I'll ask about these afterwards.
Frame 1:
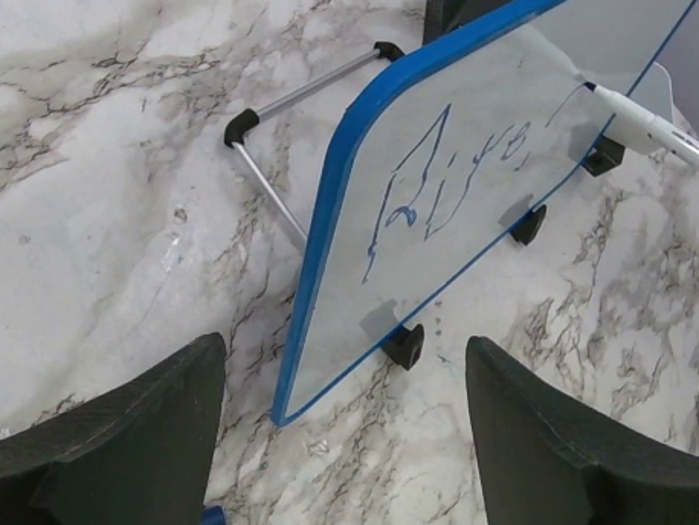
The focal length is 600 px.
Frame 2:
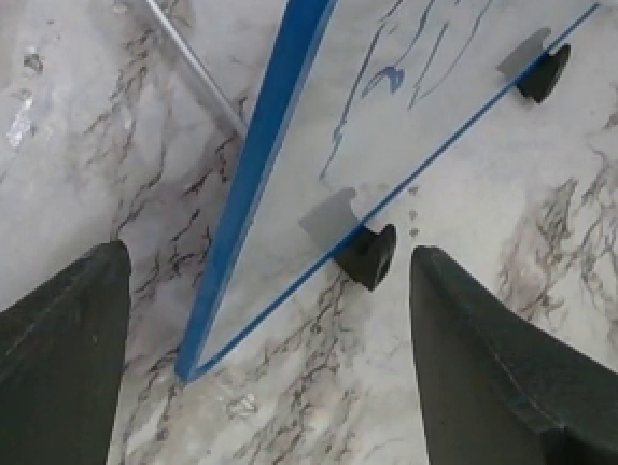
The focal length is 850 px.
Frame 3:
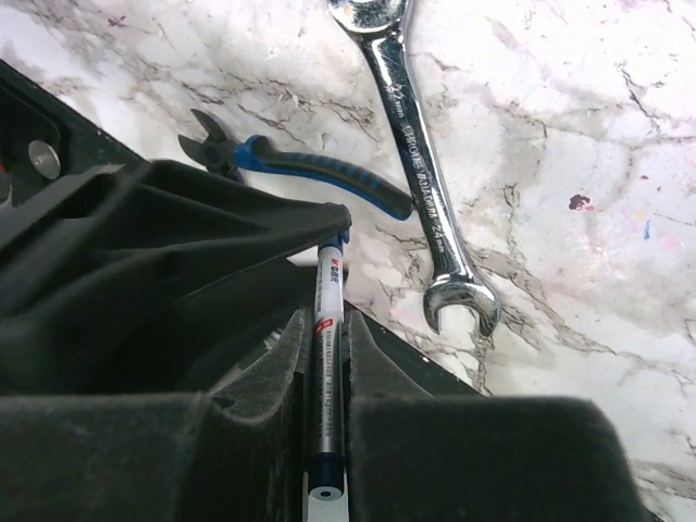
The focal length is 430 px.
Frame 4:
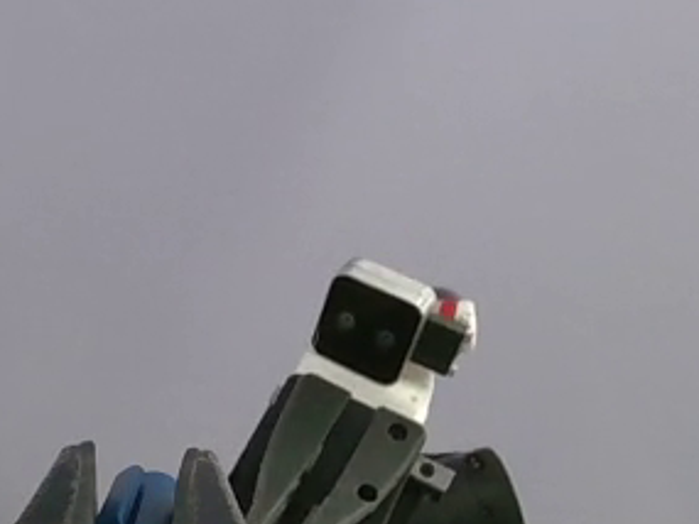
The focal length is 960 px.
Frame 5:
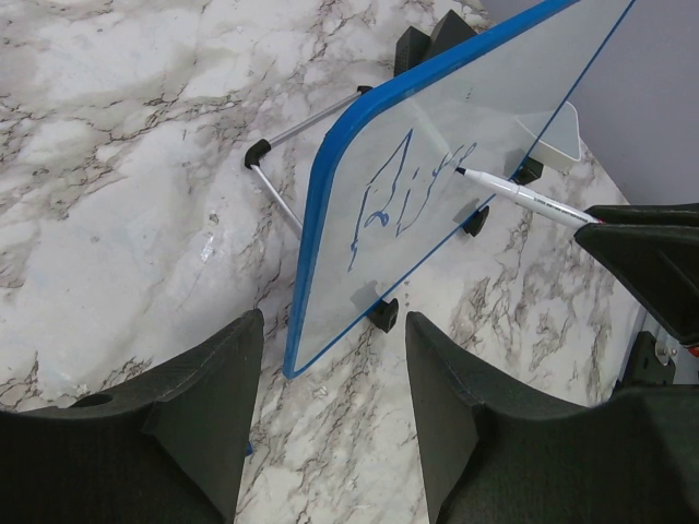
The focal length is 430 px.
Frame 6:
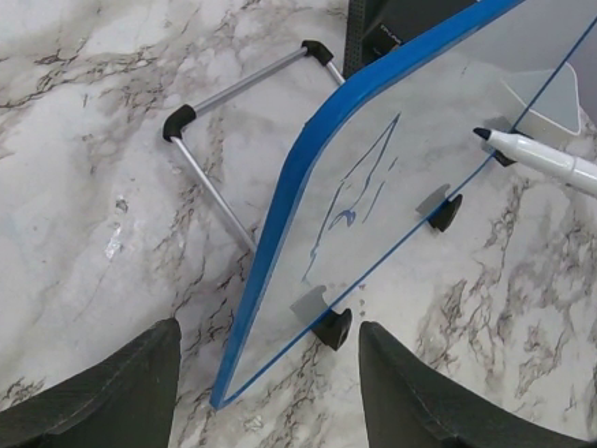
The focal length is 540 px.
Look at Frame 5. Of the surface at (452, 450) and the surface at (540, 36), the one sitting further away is the surface at (540, 36).
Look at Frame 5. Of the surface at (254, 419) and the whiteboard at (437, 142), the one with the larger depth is the surface at (254, 419).
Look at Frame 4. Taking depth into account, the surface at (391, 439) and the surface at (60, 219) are 47 cm apart.
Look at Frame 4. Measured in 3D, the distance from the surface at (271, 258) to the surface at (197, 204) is 7 cm.
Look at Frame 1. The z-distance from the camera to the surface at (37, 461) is 7 cm.
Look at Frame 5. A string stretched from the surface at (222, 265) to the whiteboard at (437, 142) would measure 18 cm.
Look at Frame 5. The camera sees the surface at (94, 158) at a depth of 27 cm.
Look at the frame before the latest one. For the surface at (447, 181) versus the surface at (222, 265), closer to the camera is the surface at (447, 181).
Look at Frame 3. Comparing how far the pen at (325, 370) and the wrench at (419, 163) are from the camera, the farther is the wrench.
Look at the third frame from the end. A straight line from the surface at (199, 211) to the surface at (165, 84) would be 10 cm long.
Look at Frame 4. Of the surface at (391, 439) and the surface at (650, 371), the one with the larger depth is the surface at (650, 371).
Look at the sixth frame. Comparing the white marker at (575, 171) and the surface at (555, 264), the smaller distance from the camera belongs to the white marker at (575, 171).
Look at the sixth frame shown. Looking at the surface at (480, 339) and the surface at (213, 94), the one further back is the surface at (480, 339).
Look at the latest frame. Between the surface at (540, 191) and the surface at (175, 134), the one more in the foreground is the surface at (175, 134).
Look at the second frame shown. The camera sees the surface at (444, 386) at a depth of 11 cm.
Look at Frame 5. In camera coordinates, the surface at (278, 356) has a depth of 30 cm.
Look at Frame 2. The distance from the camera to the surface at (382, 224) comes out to 36 cm.
